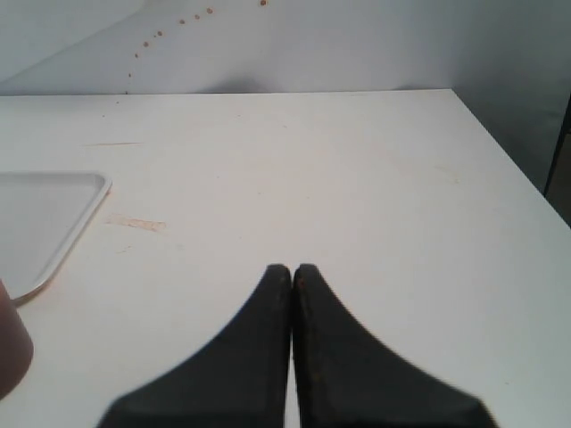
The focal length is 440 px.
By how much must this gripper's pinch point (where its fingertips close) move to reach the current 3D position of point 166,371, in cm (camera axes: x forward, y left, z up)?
(18.4, 8.2, -8.6)

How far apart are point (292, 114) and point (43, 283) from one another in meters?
0.43

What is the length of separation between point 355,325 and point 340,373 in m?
0.02

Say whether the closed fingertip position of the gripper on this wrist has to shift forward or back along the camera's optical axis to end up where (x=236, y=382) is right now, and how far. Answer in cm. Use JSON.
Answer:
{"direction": "back", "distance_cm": 5.8}

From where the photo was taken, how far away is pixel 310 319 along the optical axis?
0.09 m

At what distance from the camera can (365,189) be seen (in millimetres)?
496

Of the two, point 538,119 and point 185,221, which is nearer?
point 185,221

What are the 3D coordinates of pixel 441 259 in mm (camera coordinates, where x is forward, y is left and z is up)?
(396, -140, -56)

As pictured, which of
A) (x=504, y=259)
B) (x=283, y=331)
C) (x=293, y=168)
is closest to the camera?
(x=283, y=331)

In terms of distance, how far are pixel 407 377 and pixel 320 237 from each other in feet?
1.18

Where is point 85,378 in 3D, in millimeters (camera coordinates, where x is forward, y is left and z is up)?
(300, 134, -123)

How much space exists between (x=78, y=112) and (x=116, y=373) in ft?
1.68

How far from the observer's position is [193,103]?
0.72 meters

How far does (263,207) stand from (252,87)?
0.36 m

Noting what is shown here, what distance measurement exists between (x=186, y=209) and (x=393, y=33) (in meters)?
0.46

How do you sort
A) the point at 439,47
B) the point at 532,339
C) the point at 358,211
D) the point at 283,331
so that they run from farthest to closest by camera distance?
the point at 439,47, the point at 358,211, the point at 532,339, the point at 283,331

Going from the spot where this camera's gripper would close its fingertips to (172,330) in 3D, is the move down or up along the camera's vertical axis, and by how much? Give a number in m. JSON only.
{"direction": "down", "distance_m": 0.067}

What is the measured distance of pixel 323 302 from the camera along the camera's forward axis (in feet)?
0.31

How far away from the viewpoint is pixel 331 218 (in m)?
0.45

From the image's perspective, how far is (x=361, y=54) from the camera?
732 millimetres

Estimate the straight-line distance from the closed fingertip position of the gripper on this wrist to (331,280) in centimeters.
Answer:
26.1

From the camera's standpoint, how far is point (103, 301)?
0.36m

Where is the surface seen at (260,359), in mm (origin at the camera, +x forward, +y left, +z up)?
(70, 4, -26)

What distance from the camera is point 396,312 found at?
0.34 meters

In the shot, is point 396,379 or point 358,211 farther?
point 358,211

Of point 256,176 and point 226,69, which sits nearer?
point 256,176

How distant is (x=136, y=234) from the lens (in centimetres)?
43.2
